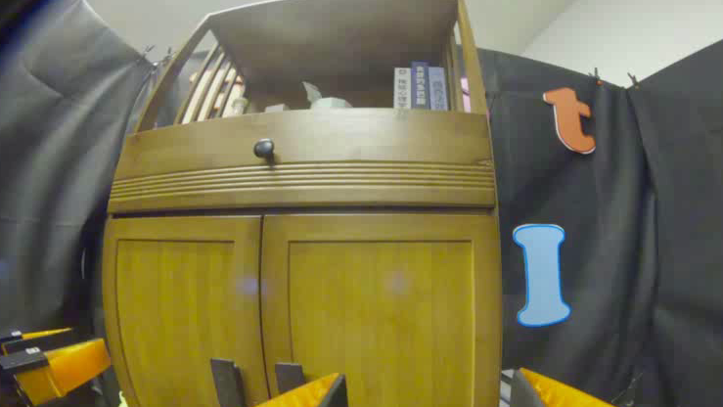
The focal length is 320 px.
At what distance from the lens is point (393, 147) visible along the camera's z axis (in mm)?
375

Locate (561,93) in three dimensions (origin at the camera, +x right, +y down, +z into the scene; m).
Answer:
(0.726, -0.519, 0.967)

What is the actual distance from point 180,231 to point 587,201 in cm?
106.0

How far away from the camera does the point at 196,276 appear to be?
343mm

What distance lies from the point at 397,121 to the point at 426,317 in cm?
27.2

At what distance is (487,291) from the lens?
319 millimetres

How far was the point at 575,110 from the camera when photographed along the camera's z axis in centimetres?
93.6

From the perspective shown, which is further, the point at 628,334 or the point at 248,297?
the point at 628,334

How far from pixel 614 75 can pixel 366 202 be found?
1349 millimetres

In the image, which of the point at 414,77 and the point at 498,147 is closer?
the point at 414,77

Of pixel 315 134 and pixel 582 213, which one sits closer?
pixel 315 134

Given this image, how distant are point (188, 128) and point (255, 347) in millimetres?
352

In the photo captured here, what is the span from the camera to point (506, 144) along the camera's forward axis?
0.907 m

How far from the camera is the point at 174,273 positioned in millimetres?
345

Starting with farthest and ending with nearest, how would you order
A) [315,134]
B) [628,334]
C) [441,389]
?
[628,334] → [315,134] → [441,389]

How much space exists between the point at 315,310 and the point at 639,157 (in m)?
1.111

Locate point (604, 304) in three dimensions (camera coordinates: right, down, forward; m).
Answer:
(0.746, 0.340, 0.711)

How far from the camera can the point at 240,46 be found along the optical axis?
2.461 ft

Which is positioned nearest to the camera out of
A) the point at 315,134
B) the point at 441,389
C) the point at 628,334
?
the point at 441,389

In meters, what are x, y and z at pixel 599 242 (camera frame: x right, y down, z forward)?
(0.741, 0.115, 0.774)

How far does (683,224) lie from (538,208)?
462 millimetres

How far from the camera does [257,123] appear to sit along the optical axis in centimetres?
39.9

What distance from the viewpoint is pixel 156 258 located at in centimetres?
35.1
